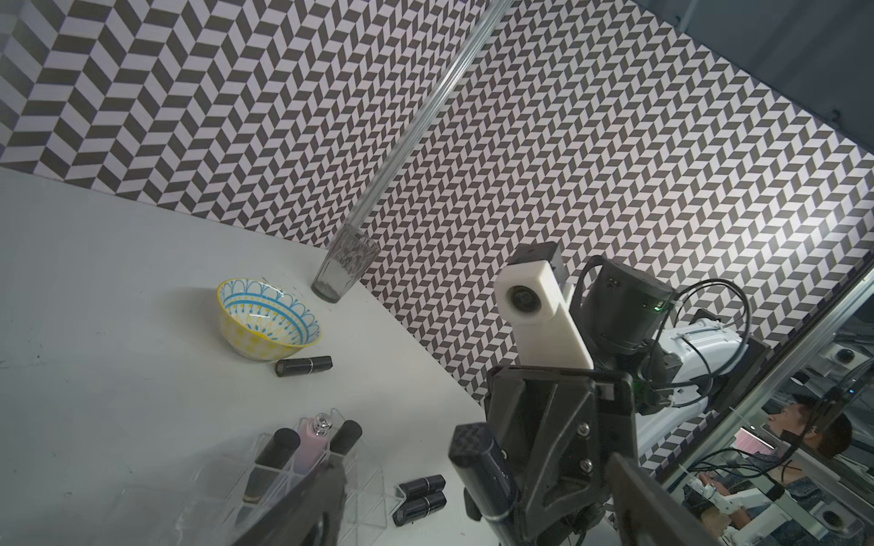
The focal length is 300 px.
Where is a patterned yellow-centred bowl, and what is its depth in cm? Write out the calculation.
Pixel: (262, 305)
Edge pixels: (265, 282), (273, 360)
Size in pixels = sqrt((273 - 265)**2 + (360 - 282)**2) = 78 px
True size ~ 10.6 cm
Depth = focal length * true size / size in pixels = 300 * 10.6 / 78 = 40.8 cm
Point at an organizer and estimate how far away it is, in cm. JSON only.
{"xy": [201, 514], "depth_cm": 22.8}
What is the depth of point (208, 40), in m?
0.421
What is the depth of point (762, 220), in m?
0.643
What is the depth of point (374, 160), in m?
0.808
